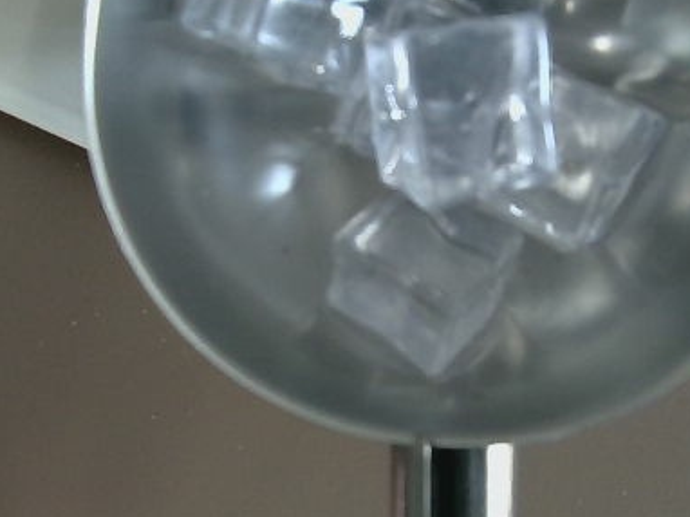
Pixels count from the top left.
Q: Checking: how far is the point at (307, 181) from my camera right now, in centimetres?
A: Around 12.9 cm.
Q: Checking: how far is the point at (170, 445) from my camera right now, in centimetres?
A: Around 35.7 cm.
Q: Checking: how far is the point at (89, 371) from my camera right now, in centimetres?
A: Around 35.4 cm.
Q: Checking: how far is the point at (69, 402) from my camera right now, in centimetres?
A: Around 35.5 cm.
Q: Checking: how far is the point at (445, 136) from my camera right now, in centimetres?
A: Around 12.8 cm.
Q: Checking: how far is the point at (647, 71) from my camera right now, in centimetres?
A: Around 12.6 cm.
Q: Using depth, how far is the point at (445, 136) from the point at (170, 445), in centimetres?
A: Roughly 26.5 cm in a straight line.
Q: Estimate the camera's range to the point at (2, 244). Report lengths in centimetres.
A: It's roughly 34.7 cm from the lens.
